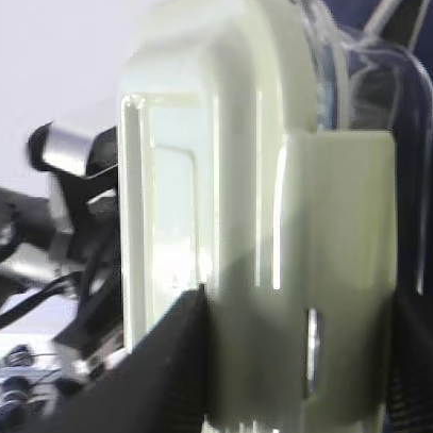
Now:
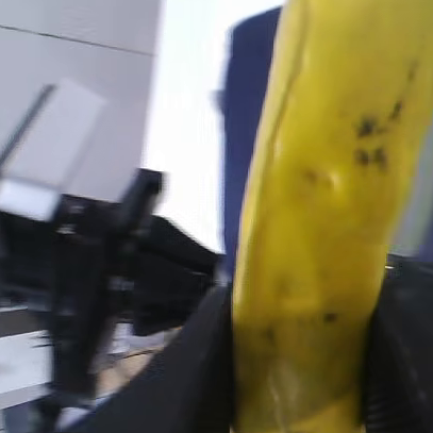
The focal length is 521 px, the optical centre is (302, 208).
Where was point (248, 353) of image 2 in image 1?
moved
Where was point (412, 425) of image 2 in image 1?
on the gripper
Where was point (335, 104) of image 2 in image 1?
out of view
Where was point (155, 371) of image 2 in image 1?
on the gripper
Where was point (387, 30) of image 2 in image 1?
out of view
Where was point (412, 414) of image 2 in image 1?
on the gripper
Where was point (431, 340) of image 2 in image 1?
on the gripper
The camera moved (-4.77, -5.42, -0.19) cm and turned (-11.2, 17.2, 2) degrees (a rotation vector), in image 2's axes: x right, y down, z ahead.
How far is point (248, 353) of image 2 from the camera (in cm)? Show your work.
Same point in image 1: it moved, so can't triangulate
Estimated depth ≈ 9.3 cm
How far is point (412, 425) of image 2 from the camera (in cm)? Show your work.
Same point in image 1: it moves with the camera, so can't triangulate
Estimated depth ≈ 7.2 cm
